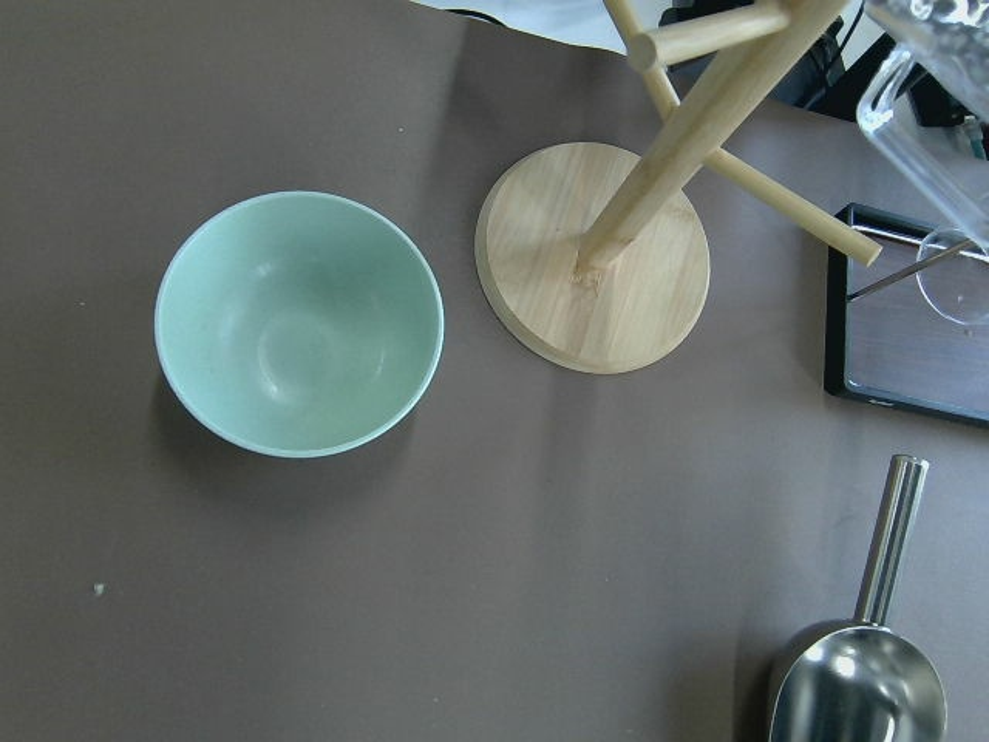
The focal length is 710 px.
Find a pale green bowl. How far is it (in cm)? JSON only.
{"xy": [300, 308], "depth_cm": 38.8}
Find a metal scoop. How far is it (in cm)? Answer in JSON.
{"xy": [850, 680], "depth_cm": 38.7}
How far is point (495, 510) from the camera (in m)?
0.395
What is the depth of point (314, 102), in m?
0.435
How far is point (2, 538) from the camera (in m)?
0.344
